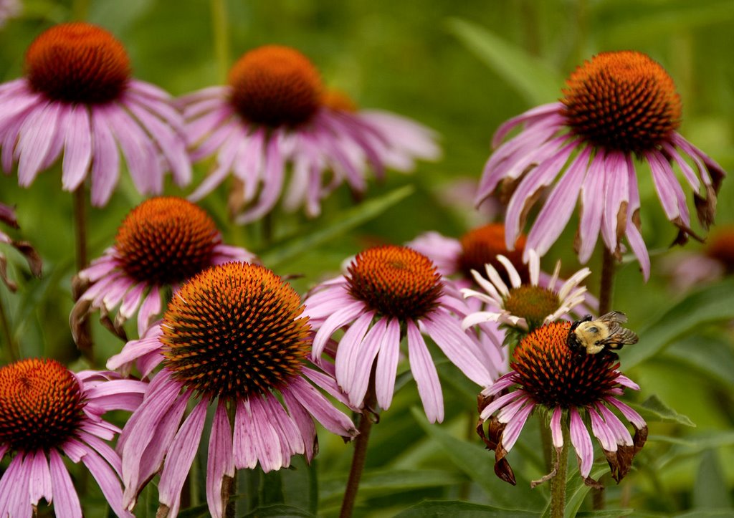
The hairy flower stem at (82, 266) and the purple coneflower at (288, 135): distance?
11.2 cm.

Which is nearer to the camera, would you say: the spiky orange disc florets at (236, 332) or the green leaf at (333, 227)?
The spiky orange disc florets.

From where this photo was taken, how far away is the purple coneflower at (288, 135)?
49.9 cm.

